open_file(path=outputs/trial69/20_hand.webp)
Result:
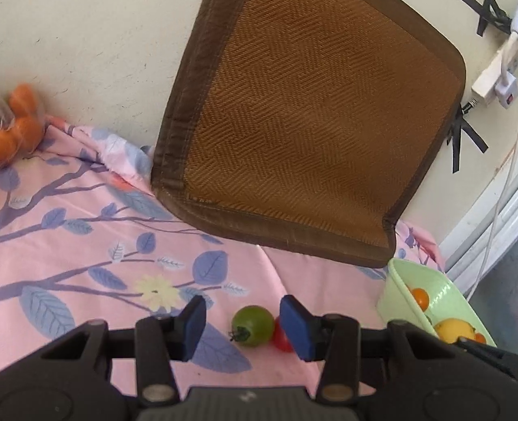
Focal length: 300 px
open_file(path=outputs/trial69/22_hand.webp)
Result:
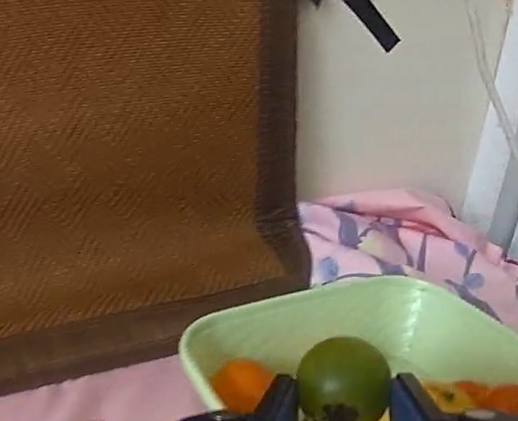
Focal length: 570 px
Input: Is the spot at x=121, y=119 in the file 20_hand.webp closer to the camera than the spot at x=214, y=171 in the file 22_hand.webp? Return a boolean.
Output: True
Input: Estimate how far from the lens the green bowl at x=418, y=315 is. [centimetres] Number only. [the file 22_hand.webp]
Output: 34.0
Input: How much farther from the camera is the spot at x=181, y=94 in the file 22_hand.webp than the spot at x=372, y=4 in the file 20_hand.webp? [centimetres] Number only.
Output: 11.2
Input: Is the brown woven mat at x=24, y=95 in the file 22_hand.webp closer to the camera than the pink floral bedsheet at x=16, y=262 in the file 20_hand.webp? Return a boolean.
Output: False
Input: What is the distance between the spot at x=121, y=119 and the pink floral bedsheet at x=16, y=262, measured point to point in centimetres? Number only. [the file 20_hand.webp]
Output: 20.3
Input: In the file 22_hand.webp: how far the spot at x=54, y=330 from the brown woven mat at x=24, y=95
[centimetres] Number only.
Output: 14.5
